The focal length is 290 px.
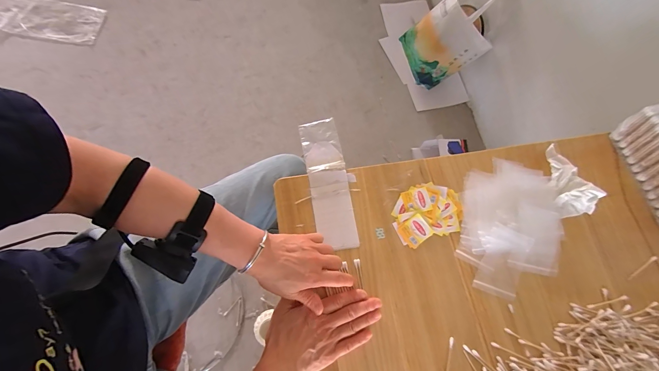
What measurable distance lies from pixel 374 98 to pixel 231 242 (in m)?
1.317

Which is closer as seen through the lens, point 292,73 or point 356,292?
point 356,292

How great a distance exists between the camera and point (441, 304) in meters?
0.459

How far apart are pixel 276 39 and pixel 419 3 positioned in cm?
100.6

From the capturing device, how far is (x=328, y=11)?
2.147m

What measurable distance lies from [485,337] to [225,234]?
0.422 meters

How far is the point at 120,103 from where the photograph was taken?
1.394 metres

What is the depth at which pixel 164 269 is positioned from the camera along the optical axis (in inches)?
13.97

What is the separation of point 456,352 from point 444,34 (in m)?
1.285

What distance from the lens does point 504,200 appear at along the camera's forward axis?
0.490 m

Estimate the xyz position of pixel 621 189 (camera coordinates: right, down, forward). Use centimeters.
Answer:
(56.3, 0.7, 55.5)

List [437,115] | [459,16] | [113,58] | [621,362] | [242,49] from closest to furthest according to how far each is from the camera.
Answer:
[621,362], [459,16], [437,115], [113,58], [242,49]

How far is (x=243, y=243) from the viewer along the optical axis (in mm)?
359

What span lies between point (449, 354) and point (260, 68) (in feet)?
5.605

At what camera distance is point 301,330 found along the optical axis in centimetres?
39.7

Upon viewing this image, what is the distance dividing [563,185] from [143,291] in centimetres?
71.6

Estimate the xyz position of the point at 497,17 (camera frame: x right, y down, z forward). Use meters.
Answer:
(0.685, -0.683, 1.171)

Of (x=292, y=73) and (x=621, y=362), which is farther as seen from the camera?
(x=292, y=73)

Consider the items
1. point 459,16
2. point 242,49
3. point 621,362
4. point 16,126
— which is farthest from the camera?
point 242,49

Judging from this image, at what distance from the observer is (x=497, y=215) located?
0.483m

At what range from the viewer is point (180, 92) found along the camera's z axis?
1537 mm

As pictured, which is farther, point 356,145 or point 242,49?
point 242,49

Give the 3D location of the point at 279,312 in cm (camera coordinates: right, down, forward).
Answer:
(-7.1, 18.2, 41.2)
